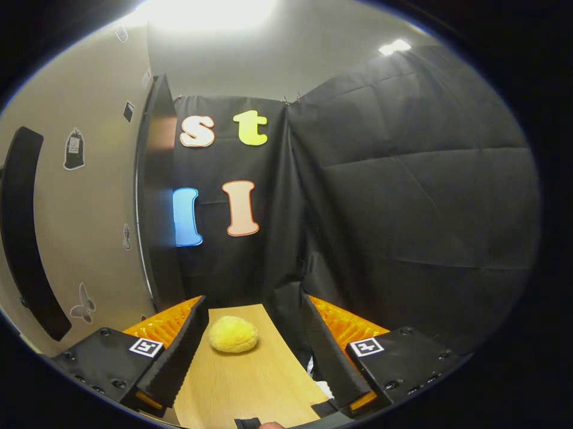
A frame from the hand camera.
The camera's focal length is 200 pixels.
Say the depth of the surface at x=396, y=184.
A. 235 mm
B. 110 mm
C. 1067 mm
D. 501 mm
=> D
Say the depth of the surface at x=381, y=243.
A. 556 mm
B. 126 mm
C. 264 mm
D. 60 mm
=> A
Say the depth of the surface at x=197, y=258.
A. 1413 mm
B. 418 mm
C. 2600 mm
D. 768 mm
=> D
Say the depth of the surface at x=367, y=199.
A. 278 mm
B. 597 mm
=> B
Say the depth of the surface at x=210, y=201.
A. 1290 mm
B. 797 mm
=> B
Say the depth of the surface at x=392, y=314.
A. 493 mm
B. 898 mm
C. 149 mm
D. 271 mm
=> A
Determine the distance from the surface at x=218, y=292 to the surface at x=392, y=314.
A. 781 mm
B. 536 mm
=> A
